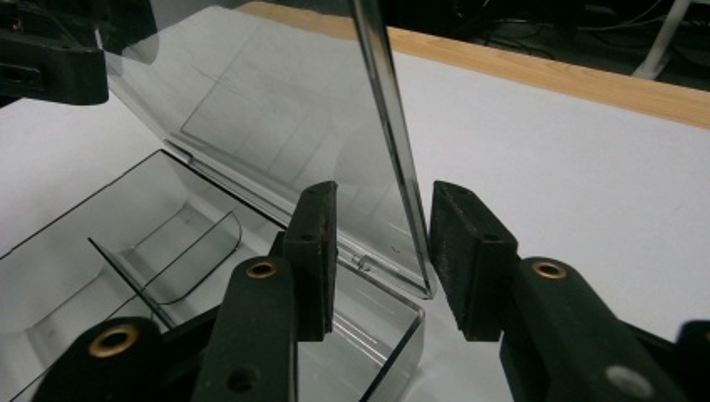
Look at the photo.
How far away does point (x=20, y=76) sit from the point where this was shot, in centimetres?
Answer:
13.6
Tell me how far it is between point (x=211, y=193) and point (x=593, y=22). Give it in centimetres.
Answer:
189.9
Distance of point (x=684, y=319) from the lens, in centimetres?
Answer:
15.1
When you look at this picture and think about how far things are from the camera, which would you say is nearer, point (x=600, y=64) or point (x=211, y=193)?
Answer:
point (x=211, y=193)
Which of point (x=69, y=188) or point (x=203, y=247) is the shorter distance from the camera?
Answer:
point (x=203, y=247)
What depth does the camera see point (x=593, y=22) at, in centimetres?
Answer:
154.7
